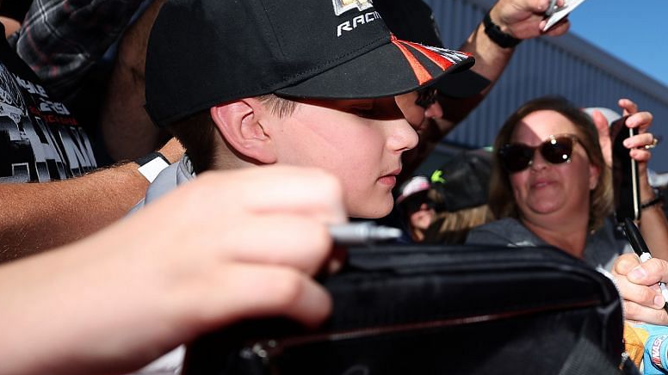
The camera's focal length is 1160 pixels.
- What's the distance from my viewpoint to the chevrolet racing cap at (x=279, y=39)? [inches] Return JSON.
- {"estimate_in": 34.4}
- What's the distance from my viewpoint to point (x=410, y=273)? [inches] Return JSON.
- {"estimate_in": 21.1}
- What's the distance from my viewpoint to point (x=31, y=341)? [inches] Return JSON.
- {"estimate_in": 17.1}
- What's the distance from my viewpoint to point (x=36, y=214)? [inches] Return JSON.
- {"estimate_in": 33.8}
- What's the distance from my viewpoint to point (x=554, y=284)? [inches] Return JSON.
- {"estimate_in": 23.3}
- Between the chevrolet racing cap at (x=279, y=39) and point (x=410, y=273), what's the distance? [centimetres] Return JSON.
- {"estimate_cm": 38.3}
